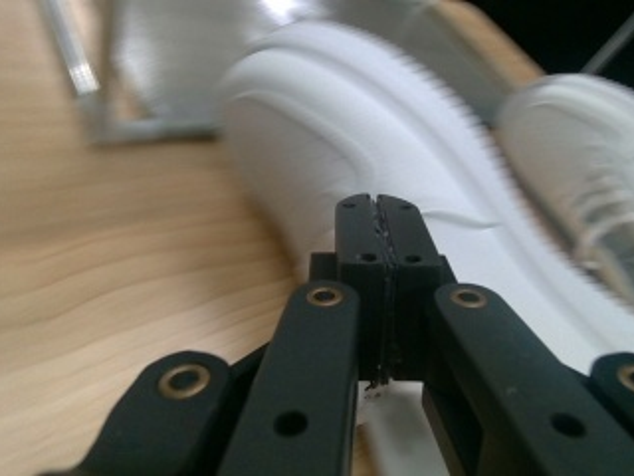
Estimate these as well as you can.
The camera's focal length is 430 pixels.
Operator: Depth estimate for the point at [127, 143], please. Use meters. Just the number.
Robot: 0.237
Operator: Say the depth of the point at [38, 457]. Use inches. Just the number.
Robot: 5.7
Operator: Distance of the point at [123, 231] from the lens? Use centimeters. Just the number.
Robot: 20.4
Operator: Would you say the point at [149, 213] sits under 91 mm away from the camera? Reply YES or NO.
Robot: NO
